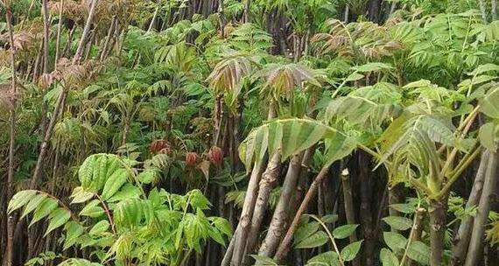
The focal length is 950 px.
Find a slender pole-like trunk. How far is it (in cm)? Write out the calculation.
Pixel: (282, 207)
Edge pixels: (267, 255), (300, 152)
Size in pixels = √((300 - 267)² + (255 - 152)²) = 108 px
True size ≈ 28.0 cm
Depth = focal length · true size / size in pixels = 950 · 28.0 / 108 = 246.3 cm
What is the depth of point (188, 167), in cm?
287.1
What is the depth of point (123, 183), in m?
2.405
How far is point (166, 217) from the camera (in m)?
2.395
